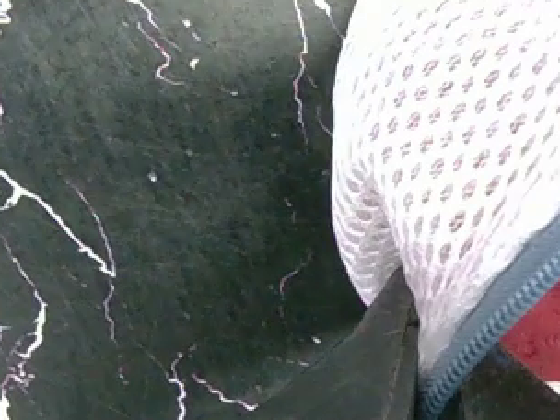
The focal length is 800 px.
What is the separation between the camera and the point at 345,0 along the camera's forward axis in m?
0.19

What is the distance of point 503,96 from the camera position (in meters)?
0.09

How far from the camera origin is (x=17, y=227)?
206mm

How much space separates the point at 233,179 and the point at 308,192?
19 mm

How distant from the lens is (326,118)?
7.73 inches

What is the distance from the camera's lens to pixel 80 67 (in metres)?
0.20

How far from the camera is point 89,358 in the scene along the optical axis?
0.701ft

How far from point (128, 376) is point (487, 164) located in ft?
0.48

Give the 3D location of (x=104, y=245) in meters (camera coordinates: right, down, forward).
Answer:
(-0.041, 0.009, 0.206)

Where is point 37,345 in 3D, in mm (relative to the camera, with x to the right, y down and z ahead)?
(-58, 33, 213)

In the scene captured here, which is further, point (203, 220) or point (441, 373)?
point (203, 220)

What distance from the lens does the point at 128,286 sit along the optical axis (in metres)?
0.21

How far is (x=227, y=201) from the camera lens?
202 mm

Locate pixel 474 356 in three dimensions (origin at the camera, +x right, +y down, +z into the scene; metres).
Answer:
(0.023, 0.018, 0.094)

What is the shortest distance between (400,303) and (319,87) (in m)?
0.09

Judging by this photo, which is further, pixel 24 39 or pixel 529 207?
pixel 24 39

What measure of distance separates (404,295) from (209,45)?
9.2 centimetres

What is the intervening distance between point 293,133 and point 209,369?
65 mm

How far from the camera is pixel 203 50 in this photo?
0.19m

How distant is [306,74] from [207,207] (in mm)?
41
